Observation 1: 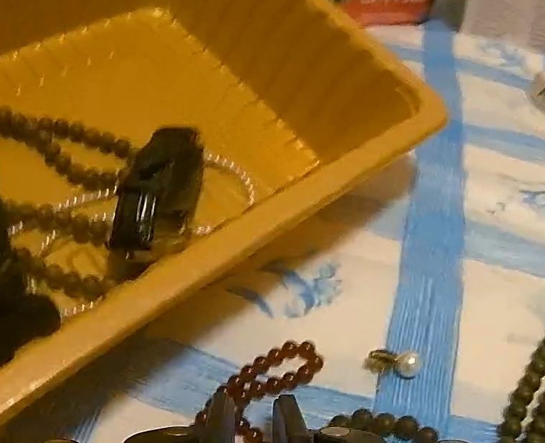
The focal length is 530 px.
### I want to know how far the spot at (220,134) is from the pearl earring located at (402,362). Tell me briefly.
Best guess: 5.9 inches.

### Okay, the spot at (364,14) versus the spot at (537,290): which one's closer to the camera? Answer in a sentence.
The spot at (537,290) is the nearer one.

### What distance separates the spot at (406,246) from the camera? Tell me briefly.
Roughly 9.5 inches.

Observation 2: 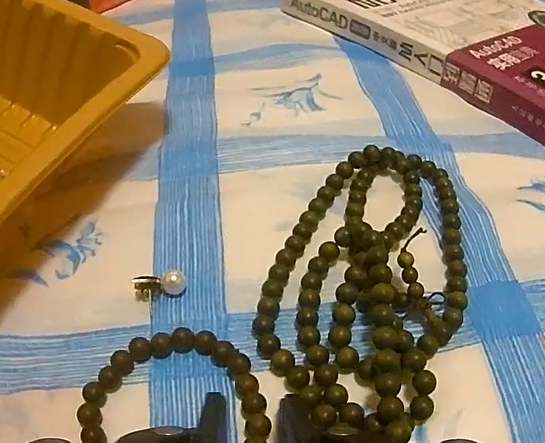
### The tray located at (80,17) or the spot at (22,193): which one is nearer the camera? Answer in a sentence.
The spot at (22,193) is nearer the lens.

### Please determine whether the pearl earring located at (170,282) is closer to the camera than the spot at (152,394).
no

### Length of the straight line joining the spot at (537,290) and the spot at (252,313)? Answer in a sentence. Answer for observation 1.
I'd say 5.2 inches.

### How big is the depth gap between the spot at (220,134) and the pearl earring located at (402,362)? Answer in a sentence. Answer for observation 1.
I'd say 3.5 inches.

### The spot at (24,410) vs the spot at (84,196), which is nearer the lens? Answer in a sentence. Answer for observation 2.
The spot at (24,410) sits closer.

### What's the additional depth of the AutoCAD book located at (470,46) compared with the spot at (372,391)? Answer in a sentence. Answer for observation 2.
The gap is 6.0 inches.

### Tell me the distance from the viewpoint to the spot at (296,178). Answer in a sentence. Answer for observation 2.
I'd say 9.9 inches.

